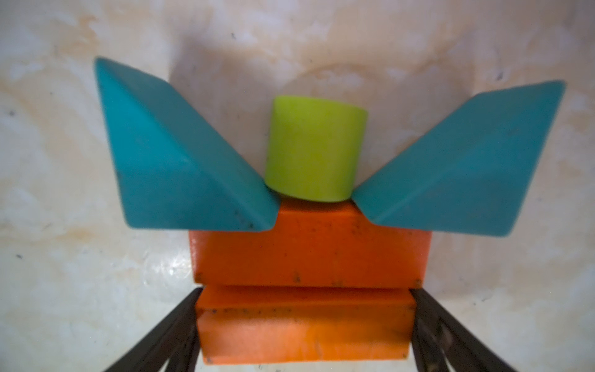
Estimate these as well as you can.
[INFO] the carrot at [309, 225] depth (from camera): 7.3 cm
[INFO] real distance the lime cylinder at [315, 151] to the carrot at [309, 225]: 2.4 cm
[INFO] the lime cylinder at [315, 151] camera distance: 6.7 cm
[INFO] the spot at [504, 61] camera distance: 7.9 cm
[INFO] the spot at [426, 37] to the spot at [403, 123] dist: 2.9 cm
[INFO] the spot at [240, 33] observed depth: 7.5 cm
